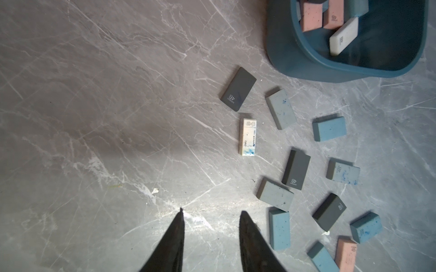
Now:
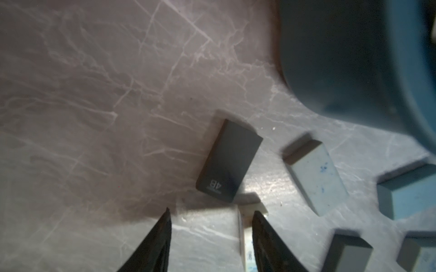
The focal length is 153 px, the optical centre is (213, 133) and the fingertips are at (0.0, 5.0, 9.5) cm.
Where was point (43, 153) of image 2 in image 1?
[144, 66]
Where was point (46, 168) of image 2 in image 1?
[142, 74]
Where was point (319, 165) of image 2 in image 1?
[282, 99]
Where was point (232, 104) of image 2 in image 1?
[242, 63]
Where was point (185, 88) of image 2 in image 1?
[221, 50]
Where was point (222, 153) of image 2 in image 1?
[236, 83]
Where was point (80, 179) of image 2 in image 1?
[159, 84]
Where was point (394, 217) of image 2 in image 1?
[320, 139]
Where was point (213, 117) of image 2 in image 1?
[232, 67]
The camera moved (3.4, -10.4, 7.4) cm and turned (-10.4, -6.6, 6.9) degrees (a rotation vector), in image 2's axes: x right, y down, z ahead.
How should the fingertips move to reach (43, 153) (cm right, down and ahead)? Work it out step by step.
In image 1: (144, 66)
Lens distortion: small, but non-square pixels can throw off triangulation
Estimated depth ≈ 9.2 cm
Right of the camera = (x - centre x) · depth / focal length = (43 - 213) · 9.2 / 153 = -10.2 cm
Down from the camera = (y - centre y) · depth / focal length = (153 - 133) · 9.2 / 153 = 1.2 cm
Offset = (right, down, depth) - fingertips = (-10.2, 1.2, 9.2) - (0.0, 5.0, 9.5) = (-10.2, -3.8, -0.3) cm
Between the fingers? no
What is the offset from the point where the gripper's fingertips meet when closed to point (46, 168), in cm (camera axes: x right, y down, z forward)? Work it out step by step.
In image 1: (142, 74)
Lens distortion: small, but non-square pixels can throw off triangulation
Estimated depth ≈ 9.3 cm
Right of the camera = (x - centre x) · depth / focal length = (46 - 213) · 9.3 / 153 = -10.2 cm
Down from the camera = (y - centre y) · depth / focal length = (168 - 133) · 9.3 / 153 = 2.1 cm
Offset = (right, down, depth) - fingertips = (-10.2, 2.1, 9.3) - (0.0, 5.0, 9.5) = (-10.2, -2.9, -0.2) cm
Between the fingers? no
